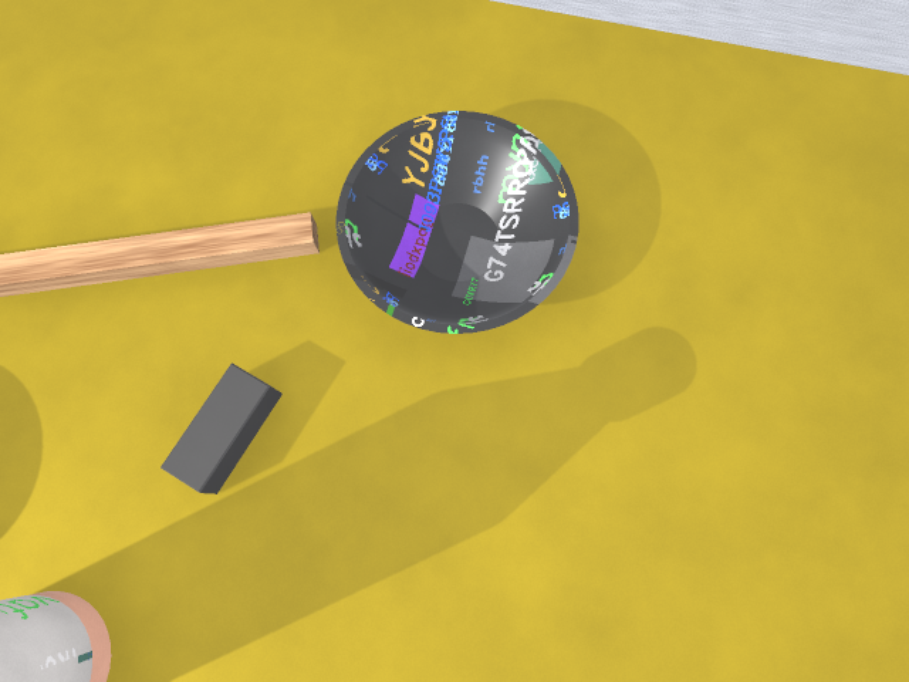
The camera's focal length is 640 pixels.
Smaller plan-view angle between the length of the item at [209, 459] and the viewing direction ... 34°
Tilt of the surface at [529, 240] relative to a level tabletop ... 39°
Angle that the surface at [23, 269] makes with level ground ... 0°
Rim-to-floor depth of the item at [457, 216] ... 2.9 cm
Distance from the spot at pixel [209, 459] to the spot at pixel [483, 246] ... 16.8 cm
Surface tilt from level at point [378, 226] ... 40°
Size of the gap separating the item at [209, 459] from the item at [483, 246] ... 6.1 cm
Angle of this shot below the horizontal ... 75°
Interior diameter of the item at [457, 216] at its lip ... 10.7 cm
